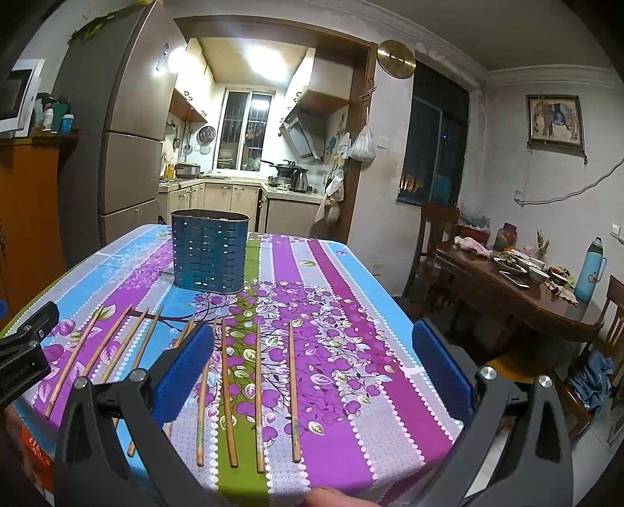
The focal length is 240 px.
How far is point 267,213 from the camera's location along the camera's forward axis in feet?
6.04

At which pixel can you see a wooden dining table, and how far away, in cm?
[517, 292], 62.0 cm

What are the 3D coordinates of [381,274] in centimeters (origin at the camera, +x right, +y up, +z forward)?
(56.7, -14.0, 194.1)

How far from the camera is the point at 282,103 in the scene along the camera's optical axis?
3.15 m

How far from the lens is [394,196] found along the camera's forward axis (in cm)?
172.8

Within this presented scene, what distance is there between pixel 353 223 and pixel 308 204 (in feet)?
1.34

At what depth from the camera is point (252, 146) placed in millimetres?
3380

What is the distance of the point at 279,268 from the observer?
582 millimetres

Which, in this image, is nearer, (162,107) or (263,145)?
(162,107)

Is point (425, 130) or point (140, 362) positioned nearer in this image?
point (140, 362)

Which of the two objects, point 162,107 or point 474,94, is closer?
point 162,107

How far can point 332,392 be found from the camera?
258mm

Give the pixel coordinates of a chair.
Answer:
(437, 238)

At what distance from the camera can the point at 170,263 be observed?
1.627ft

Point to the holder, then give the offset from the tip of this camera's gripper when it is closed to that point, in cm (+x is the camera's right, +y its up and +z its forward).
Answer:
(211, 254), offset (-18.3, 4.3, 26.8)

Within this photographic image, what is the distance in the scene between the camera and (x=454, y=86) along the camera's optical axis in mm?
1598

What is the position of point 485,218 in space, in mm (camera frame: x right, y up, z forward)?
(1532, 347, 1708)

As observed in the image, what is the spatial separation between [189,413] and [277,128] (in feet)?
12.54

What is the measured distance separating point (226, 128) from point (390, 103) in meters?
2.70

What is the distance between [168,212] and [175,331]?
1.71 meters
